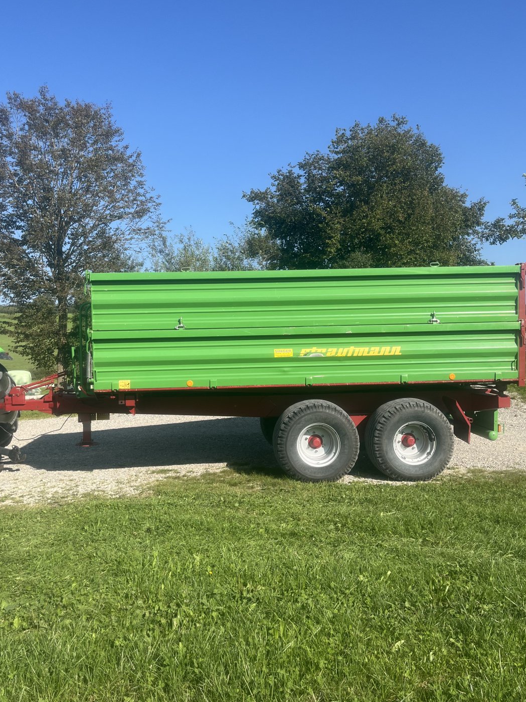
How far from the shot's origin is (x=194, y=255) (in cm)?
2891

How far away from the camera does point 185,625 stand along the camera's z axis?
357cm

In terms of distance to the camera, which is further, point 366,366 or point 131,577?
point 366,366

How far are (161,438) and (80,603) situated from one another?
6.90 m

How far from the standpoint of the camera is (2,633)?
353cm

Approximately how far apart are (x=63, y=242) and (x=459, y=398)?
37.6ft

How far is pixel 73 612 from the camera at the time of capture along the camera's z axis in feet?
12.4

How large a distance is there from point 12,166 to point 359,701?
15552 mm

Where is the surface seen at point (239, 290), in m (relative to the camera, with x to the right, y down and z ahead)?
(-0.28, -0.73, 7.63)

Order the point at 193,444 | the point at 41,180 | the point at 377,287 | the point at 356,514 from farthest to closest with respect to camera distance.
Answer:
1. the point at 41,180
2. the point at 193,444
3. the point at 377,287
4. the point at 356,514

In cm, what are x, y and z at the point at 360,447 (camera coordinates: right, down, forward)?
(138, 136, 893)

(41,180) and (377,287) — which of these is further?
(41,180)

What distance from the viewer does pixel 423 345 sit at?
7877 mm

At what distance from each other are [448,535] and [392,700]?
248cm

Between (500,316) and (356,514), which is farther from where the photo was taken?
(500,316)

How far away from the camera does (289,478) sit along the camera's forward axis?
7.91 m

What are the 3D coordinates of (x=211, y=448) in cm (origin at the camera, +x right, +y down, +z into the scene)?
(-80, 153, 985)

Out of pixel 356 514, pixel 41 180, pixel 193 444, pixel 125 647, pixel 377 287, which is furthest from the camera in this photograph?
pixel 41 180

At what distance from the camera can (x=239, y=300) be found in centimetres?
763

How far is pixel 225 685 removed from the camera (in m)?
2.94

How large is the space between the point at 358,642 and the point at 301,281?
4.96 m

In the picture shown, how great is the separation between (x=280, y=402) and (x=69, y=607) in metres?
4.58

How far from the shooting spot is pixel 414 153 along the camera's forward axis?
24.9m
